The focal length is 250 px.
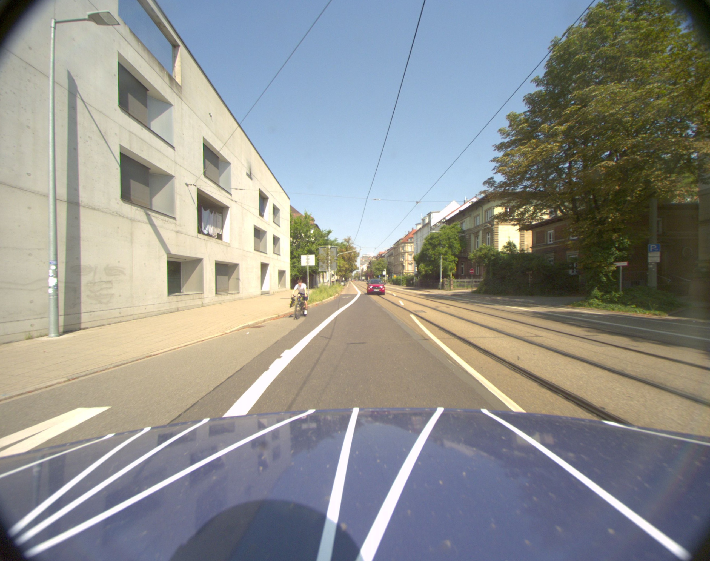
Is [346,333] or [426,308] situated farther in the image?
[426,308]

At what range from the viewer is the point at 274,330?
9.18 meters

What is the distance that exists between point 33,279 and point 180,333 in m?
3.57

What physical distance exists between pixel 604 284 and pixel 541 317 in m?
7.14

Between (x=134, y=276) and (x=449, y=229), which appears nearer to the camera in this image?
(x=134, y=276)

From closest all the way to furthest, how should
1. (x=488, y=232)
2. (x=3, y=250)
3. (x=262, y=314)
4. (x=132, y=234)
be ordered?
(x=3, y=250)
(x=132, y=234)
(x=262, y=314)
(x=488, y=232)

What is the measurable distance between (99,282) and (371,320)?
927cm

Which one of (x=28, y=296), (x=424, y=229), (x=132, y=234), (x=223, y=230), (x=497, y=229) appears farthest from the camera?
(x=424, y=229)

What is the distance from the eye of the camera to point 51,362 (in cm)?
532

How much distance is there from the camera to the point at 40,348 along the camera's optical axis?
20.3ft

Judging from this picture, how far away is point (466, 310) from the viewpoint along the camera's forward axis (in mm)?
12295

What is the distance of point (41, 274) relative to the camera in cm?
664

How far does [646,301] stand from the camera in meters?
11.7

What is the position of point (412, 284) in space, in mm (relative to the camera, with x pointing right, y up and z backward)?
(12358, -248, -55378)

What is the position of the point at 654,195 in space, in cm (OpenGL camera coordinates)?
(1408, 413, -1179)

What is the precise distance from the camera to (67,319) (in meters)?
7.24

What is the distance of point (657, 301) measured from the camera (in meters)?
11.8

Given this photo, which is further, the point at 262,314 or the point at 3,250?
the point at 262,314

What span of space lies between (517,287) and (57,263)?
1095 inches

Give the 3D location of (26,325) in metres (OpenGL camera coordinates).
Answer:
(-8.37, -1.07, -6.32)

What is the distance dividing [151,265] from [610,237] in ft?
71.6

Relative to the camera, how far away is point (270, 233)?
992 inches

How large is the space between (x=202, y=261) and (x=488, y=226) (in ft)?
116
